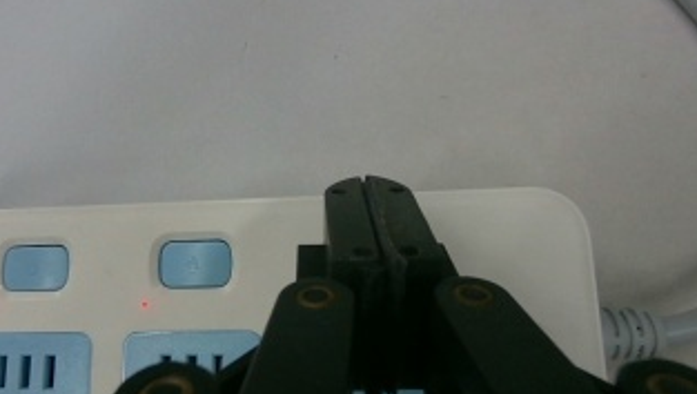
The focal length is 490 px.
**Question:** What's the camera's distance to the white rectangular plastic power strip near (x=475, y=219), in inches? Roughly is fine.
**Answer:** Approx. 5 in.

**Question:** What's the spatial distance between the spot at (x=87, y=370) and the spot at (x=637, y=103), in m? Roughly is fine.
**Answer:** Approx. 0.17 m.

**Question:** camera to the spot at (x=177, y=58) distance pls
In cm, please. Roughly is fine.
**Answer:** Approx. 16 cm.

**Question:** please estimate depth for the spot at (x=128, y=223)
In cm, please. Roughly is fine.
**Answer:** Approx. 12 cm.

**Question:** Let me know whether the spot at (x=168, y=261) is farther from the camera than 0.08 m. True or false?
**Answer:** True.

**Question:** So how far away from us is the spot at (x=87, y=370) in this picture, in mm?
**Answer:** Approx. 114 mm.

